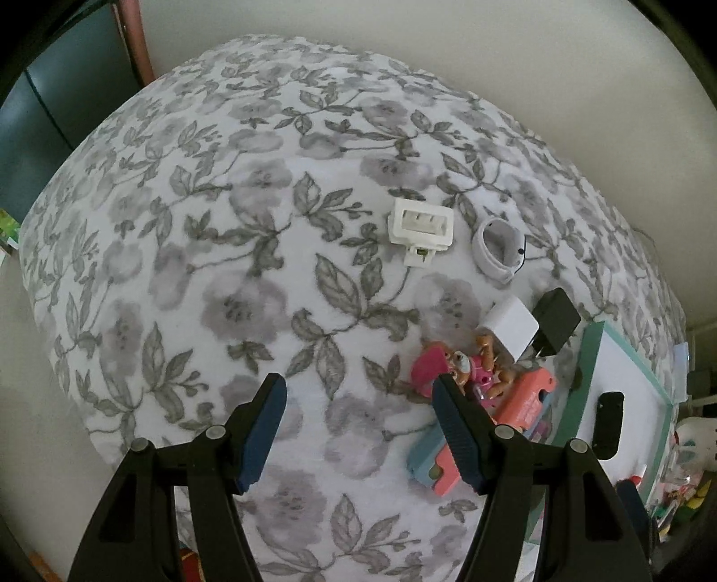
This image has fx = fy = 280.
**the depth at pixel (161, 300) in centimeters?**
19.4

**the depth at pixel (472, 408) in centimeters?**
8.5

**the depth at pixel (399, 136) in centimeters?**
27.2

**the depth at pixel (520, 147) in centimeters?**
30.0

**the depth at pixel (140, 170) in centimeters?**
23.2

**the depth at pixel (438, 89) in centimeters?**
32.1

